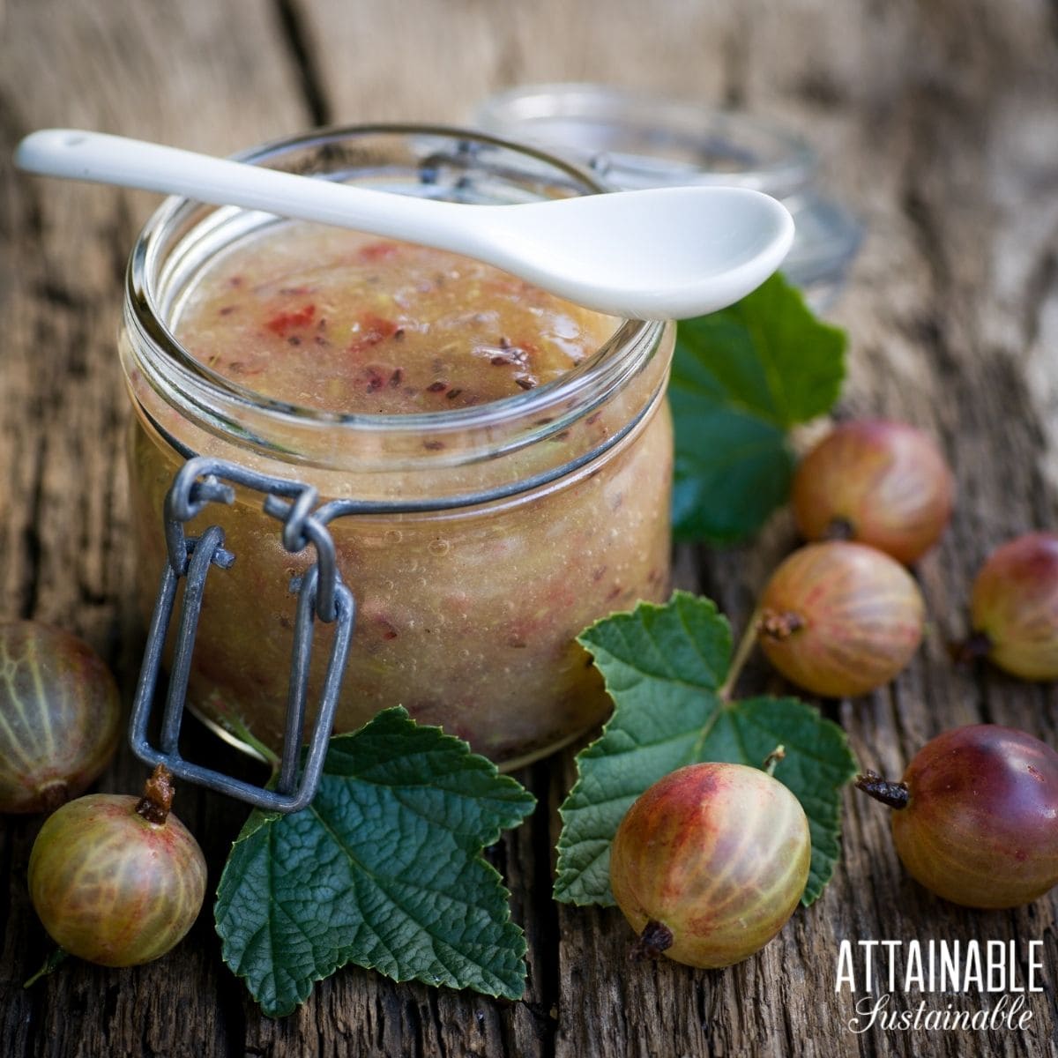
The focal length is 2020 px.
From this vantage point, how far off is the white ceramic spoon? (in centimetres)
Roughly 31.3cm
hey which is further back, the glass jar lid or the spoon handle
The glass jar lid
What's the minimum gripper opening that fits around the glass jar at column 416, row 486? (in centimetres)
Roughly 9.3cm
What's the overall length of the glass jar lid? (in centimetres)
Roughly 9.4cm
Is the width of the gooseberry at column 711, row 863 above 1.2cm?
Yep
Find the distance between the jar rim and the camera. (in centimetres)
Roughly 29.5cm
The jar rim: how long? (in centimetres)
Roughly 8.2cm
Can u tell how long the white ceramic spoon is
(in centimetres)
Roughly 12.1cm
